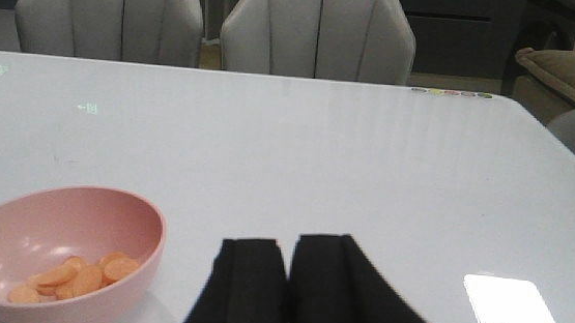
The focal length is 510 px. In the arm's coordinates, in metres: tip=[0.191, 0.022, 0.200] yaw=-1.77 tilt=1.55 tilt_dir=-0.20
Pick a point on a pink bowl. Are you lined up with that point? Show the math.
Pink bowl: pixel (28, 235)
Spot straight below the gripper: below the image
Gap right in the image ≈ -0.187 m
Gap up in the image ≈ 0.227 m
Image right, in the arm's axes = (cos(yaw), sin(yaw)) = (cos(-1.77), sin(-1.77)) = (-0.198, -0.980)
Image up, in the arm's axes = (-sin(yaw), cos(yaw)) = (0.980, -0.198)
Move = gap right × image right + gap up × image up = -0.187 × (-0.198, -0.980) + 0.227 × (0.980, -0.198) = (0.259, 0.138) m
Goal = tip + move = (0.191, 0.022) + (0.259, 0.138) = (0.450, 0.160) m
Length of the move = √(0.259² + 0.138²) = 0.293 m
Lined up (within 0.02 m)? 0.293 ≥ 0.02, so no
